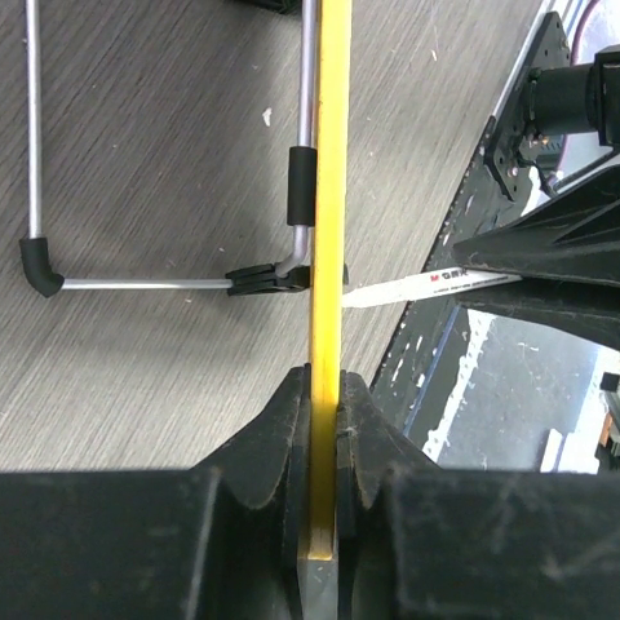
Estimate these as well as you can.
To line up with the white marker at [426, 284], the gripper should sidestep right.
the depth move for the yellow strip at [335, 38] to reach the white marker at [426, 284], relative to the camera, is farther
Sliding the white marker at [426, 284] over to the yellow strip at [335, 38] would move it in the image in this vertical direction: up.
